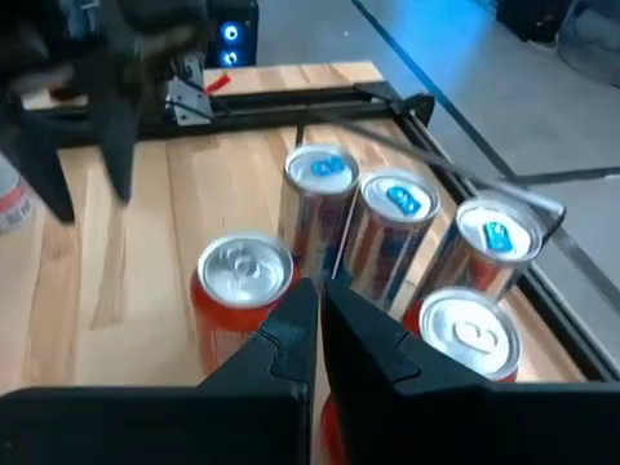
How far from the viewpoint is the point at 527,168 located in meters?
2.123

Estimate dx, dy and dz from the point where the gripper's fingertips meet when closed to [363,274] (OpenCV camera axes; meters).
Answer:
(0.034, 0.013, 0.198)

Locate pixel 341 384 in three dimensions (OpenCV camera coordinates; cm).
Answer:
(0.6, 3.0, 8.5)

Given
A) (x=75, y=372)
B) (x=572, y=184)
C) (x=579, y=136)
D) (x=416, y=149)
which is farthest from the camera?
(x=579, y=136)

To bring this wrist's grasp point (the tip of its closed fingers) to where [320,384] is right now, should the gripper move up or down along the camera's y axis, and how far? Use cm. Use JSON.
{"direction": "down", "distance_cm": 9.9}

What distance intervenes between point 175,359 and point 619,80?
3436mm

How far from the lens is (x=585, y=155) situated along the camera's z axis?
7.396 feet

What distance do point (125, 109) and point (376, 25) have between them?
3.348m

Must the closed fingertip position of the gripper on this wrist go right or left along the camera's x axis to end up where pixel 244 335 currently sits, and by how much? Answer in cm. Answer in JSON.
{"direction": "left", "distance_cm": 4.0}

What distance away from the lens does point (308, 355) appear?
0.220 feet

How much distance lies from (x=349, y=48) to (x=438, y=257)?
2848 mm

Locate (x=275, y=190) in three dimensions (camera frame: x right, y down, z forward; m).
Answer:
(-0.044, -0.053, 0.529)

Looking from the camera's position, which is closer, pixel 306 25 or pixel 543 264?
pixel 543 264

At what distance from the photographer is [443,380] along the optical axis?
0.198 ft

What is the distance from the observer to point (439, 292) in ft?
0.803

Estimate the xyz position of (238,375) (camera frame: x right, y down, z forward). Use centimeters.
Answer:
(-1.0, 2.1, 6.0)

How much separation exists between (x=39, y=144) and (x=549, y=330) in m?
0.469

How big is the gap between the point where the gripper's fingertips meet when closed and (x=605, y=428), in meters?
0.076

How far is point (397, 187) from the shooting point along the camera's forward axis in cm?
28.3

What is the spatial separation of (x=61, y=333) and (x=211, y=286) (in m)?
0.232

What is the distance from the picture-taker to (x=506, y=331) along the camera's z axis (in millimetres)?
232

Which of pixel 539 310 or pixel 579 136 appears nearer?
pixel 539 310

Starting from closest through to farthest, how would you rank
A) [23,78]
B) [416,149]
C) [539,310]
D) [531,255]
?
[23,78]
[531,255]
[539,310]
[416,149]

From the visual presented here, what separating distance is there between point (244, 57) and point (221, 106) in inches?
60.55

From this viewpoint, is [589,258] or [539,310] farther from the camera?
[589,258]

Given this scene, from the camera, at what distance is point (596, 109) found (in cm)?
260.3

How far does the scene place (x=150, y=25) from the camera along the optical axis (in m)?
0.205
